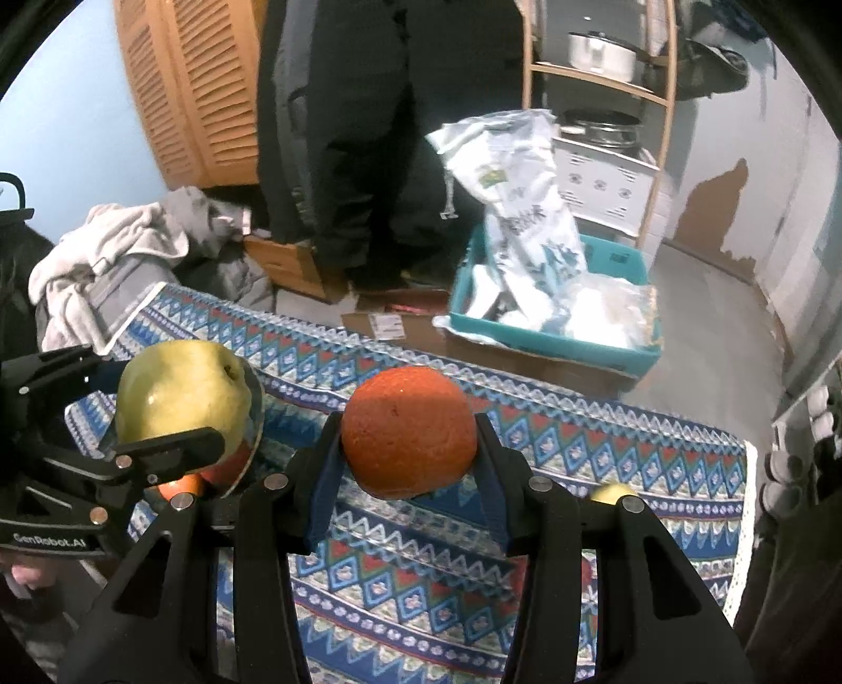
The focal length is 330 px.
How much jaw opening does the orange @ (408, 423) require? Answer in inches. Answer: approx. 1.7 inches
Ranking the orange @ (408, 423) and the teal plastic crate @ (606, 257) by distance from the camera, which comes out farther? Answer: the teal plastic crate
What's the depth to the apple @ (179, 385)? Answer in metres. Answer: approx. 0.114 metres
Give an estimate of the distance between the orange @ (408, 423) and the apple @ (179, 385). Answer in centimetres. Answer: approx. 10.1 centimetres
